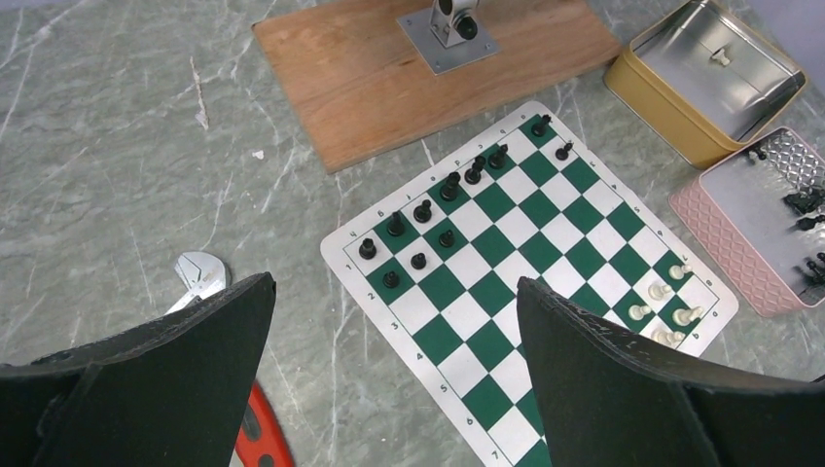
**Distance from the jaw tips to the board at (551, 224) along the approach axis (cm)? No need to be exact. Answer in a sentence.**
Along where the gripper points, the separation between its tips and the board at (551, 224) is 23 cm.

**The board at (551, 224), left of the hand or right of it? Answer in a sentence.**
The board at (551, 224) is positioned to the gripper's right.

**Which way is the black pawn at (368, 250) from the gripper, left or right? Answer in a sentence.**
Relative to my fingers, the black pawn at (368, 250) is on my left.

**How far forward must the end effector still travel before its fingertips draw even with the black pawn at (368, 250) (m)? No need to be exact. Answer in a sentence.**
Along the tool axis, the black pawn at (368, 250) sits beyond the tool tip by 0.17 m.

